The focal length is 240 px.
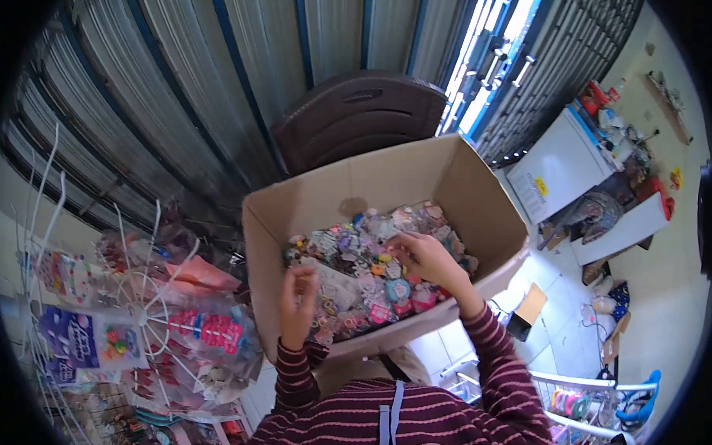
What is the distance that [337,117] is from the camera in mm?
481

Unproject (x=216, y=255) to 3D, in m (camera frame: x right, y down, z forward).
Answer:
(-0.648, 0.157, 0.962)

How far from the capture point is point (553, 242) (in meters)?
1.397

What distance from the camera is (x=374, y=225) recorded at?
2.396 ft

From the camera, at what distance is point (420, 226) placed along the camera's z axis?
0.730 meters

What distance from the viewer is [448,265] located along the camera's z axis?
1.062 ft

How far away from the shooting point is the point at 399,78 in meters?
0.510

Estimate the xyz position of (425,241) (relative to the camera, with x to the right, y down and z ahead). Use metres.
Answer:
(0.102, 0.028, 0.339)

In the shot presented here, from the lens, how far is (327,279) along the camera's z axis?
63.3 centimetres

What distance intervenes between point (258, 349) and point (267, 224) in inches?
12.67

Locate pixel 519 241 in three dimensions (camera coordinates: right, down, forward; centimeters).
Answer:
(117.9, 14.3, 141.4)

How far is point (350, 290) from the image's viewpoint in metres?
0.614

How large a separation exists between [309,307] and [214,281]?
0.607ft

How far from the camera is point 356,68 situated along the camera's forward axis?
51.7 cm

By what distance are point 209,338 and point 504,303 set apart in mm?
1549

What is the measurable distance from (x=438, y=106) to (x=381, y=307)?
0.518 m
